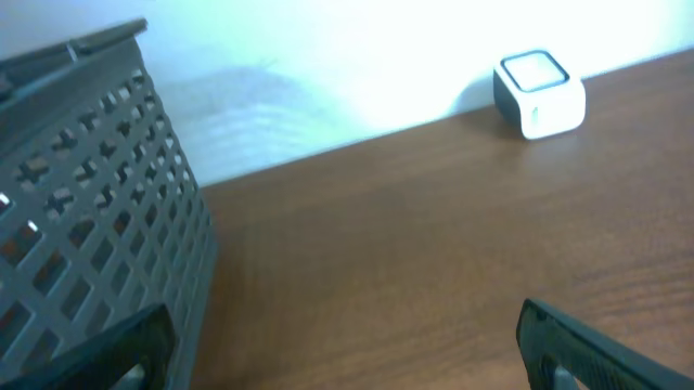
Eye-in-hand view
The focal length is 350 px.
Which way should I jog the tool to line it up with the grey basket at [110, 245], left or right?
Left.
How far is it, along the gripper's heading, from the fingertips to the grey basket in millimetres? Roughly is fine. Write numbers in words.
One hundred thirty-one millimetres.
